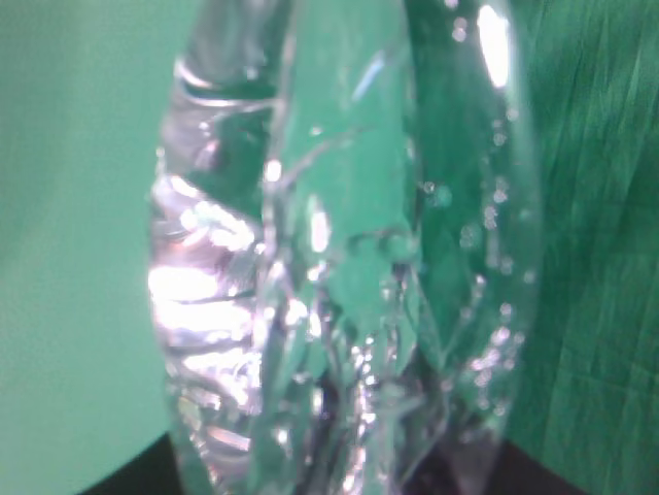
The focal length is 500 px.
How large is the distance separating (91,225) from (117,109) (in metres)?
0.06

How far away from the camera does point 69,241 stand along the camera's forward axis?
24.3 centimetres

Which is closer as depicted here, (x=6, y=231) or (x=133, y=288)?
(x=6, y=231)

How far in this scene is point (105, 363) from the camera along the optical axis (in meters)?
0.27

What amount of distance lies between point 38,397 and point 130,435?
2.96 inches

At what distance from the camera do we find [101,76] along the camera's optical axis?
0.820ft

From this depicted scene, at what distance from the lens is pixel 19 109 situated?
0.697ft

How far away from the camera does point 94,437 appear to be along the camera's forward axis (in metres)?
0.27

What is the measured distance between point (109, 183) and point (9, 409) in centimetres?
11.3

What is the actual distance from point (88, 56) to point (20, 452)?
18.5 centimetres

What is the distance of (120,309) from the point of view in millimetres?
278

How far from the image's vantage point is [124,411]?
0.949 ft

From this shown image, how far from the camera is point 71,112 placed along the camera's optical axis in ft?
0.78

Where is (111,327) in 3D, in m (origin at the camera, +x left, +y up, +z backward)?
(0.118, -0.053, -0.273)

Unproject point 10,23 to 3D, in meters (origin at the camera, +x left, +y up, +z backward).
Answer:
(0.129, 0.083, -0.204)
